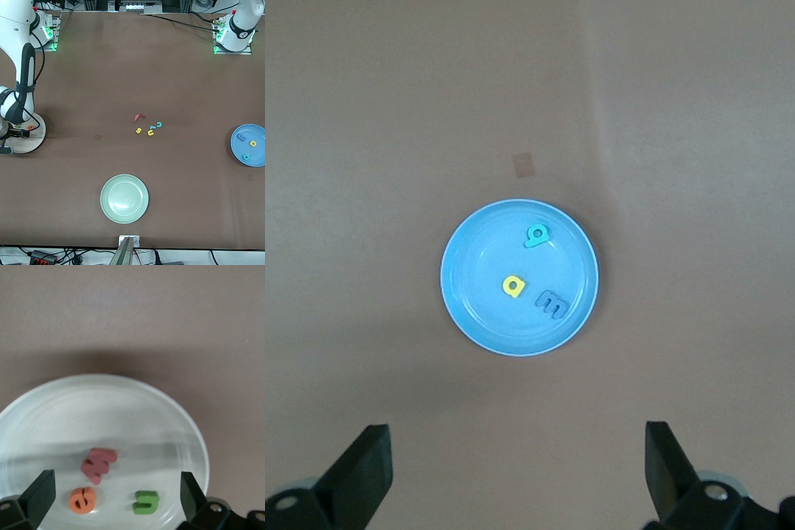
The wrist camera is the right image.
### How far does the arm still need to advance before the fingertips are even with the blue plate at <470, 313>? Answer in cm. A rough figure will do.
Approx. 39 cm.

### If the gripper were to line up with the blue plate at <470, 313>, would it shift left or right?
Confirmed: left.

